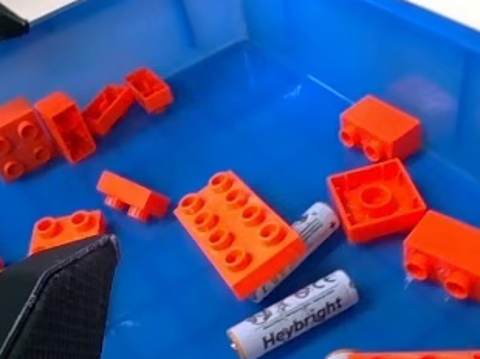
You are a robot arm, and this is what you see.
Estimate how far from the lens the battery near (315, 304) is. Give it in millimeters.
about 212 millimeters
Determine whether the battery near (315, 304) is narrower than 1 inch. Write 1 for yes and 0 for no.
1
